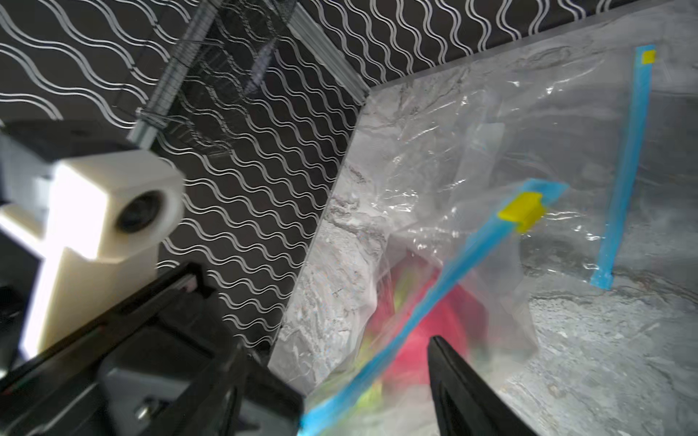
the spot at (547, 361) depth (from camera) (mm) ... 267
the spot at (345, 346) depth (from camera) (mm) ... 445
the spot at (169, 86) depth (from camera) (mm) ... 428
the spot at (312, 165) depth (from camera) (mm) ... 671
the spot at (616, 165) depth (from camera) (mm) ... 286
